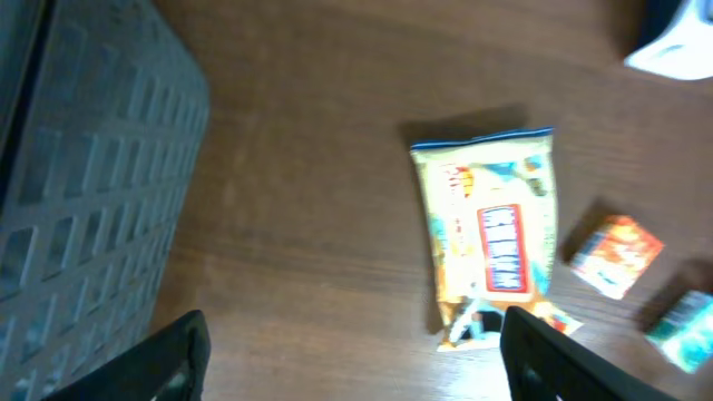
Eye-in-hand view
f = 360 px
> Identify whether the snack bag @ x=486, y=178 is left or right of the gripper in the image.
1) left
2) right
2) right
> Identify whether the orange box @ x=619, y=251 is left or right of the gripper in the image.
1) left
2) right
2) right
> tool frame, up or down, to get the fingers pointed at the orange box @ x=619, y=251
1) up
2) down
2) down
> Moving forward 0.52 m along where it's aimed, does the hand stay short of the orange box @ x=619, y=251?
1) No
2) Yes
1) No
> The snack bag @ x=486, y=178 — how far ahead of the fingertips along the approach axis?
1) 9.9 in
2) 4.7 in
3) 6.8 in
1) 9.9 in
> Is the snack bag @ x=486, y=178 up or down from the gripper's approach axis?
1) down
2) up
1) down
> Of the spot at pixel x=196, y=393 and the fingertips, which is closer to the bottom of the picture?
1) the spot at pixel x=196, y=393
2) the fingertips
1) the spot at pixel x=196, y=393
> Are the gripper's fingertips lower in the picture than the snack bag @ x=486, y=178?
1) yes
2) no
1) yes
